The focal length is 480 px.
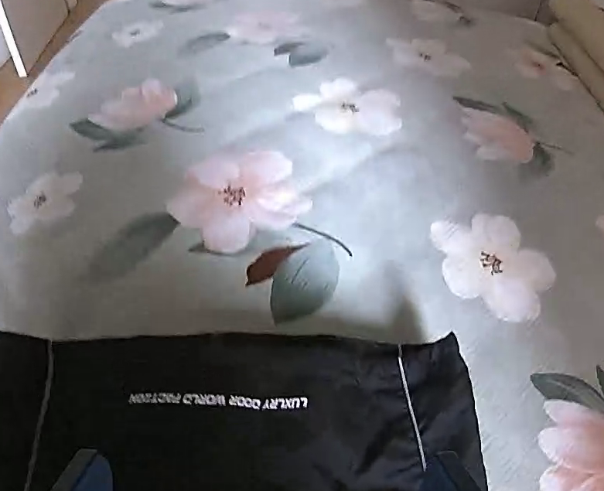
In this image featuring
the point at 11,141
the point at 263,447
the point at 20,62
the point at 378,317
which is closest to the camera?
the point at 263,447

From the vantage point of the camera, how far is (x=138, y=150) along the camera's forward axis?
81.8 centimetres

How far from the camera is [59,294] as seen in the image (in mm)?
619

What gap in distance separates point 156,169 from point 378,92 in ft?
1.596

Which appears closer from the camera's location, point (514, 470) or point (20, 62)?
point (514, 470)

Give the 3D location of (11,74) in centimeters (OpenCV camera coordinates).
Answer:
(-154.9, -102.2, 215.1)

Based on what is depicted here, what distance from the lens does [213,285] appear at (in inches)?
25.10

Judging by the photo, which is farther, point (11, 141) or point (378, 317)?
point (11, 141)

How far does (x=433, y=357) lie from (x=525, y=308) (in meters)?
0.242

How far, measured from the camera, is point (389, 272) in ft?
2.193

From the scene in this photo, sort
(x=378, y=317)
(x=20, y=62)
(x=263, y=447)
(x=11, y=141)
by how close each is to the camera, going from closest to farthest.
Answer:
(x=263, y=447) → (x=378, y=317) → (x=11, y=141) → (x=20, y=62)

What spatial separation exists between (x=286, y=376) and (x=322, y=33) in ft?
3.153

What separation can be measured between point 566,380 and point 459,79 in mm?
741

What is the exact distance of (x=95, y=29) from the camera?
46.83 inches

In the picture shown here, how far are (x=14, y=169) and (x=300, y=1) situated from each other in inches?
36.63

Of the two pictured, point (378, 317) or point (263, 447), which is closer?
point (263, 447)

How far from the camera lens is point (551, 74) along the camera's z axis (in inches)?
44.44

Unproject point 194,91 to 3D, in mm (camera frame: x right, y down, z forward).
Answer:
(-217, -328, 941)

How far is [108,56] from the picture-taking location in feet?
3.490

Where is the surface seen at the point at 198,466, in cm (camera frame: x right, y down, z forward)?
(-9.6, 20.3, 39.9)

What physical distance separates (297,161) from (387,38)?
1.882ft

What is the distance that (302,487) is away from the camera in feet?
1.297

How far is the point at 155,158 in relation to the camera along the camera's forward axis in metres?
0.802
